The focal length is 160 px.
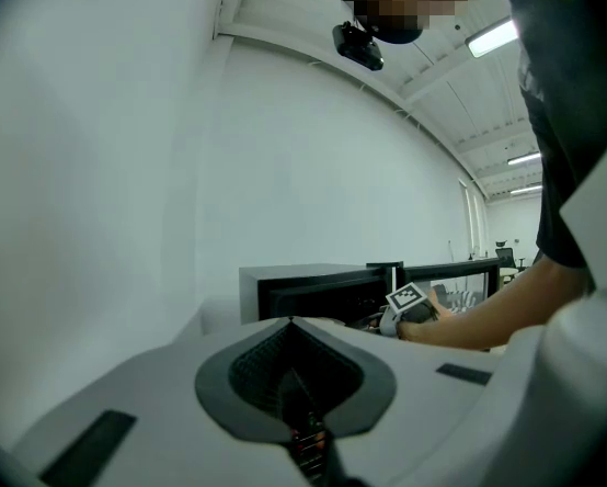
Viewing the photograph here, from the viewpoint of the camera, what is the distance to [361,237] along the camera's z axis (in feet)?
3.52

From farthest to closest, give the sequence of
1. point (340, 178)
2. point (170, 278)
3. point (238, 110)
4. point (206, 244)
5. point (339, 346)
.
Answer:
1. point (340, 178)
2. point (238, 110)
3. point (206, 244)
4. point (170, 278)
5. point (339, 346)

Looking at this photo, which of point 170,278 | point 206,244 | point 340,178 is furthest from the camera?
point 340,178

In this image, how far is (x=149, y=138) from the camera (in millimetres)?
349

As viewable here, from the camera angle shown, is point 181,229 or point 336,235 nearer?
point 181,229

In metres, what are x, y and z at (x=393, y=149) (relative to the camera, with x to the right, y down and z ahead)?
(0.882, -0.892, 1.366)

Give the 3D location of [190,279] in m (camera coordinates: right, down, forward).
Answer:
(-0.475, 0.154, 0.600)

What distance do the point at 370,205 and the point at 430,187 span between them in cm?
119.4

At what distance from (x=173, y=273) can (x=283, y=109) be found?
3.678ft

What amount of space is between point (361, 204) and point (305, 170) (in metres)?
0.45

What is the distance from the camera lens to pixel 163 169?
490 mm

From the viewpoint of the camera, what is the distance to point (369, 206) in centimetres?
113.5

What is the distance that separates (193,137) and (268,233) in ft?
2.04

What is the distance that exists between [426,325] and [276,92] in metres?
1.38

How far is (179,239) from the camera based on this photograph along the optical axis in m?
0.59

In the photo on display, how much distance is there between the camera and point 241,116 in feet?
2.48

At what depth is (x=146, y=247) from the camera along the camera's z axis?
40.0 cm

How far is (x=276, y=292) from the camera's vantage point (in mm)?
288

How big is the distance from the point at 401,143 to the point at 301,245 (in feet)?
5.25

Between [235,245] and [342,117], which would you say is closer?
[235,245]

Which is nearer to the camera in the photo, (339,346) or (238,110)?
(339,346)

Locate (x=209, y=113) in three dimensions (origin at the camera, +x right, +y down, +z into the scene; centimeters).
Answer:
(-50.1, -71.2, 67.4)

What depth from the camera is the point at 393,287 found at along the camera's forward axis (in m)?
0.43
